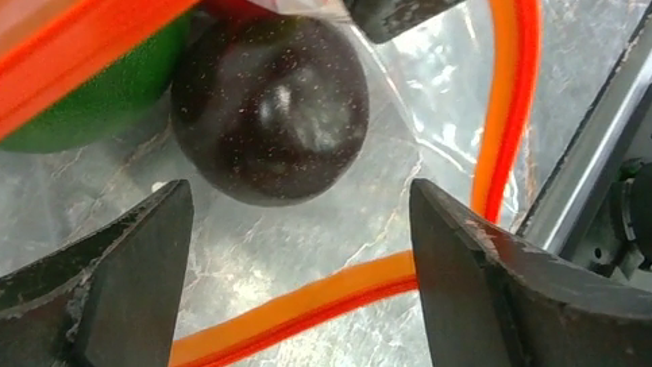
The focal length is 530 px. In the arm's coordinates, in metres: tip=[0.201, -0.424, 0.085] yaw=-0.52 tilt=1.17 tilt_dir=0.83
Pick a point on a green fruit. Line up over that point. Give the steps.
Green fruit: pixel (96, 104)
Spot straight below the gripper: (274, 196)
Error right in the picture: about -0.054 m
Error up in the picture: about 0.023 m
Picture right, in the arm's axes = (cos(yaw), sin(yaw)) = (cos(-0.52), sin(-0.52)) = (0.868, -0.497)
Picture up, in the arm's axes = (-sin(yaw), cos(yaw)) = (0.497, 0.868)
Move = error right * picture right + error up * picture up = -0.054 * (0.868, -0.497) + 0.023 * (0.497, 0.868) = (-0.035, 0.047) m
New position = tip + move = (0.201, -0.424) + (-0.035, 0.047) = (0.166, -0.377) m
Distance to move = sqrt((-0.035)^2 + 0.047^2) = 0.059 m
Lined up already (within 0.02 m)? 0.059 >= 0.02, so no
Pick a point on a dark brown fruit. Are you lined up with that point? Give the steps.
Dark brown fruit: pixel (269, 123)
Spot straight below the gripper: (274, 196)
Error right in the picture: about -0.008 m
Error up in the picture: about 0.020 m
Picture right, in the arm's axes = (cos(yaw), sin(yaw)) = (cos(-0.52), sin(-0.52)) = (0.868, -0.497)
Picture up, in the arm's axes = (-sin(yaw), cos(yaw)) = (0.497, 0.868)
Move = error right * picture right + error up * picture up = -0.008 * (0.868, -0.497) + 0.020 * (0.497, 0.868) = (0.003, 0.021) m
New position = tip + move = (0.201, -0.424) + (0.003, 0.021) = (0.204, -0.403) m
Distance to move = sqrt(0.003^2 + 0.021^2) = 0.021 m
Lined up (within 0.02 m)? 0.021 >= 0.02, so no
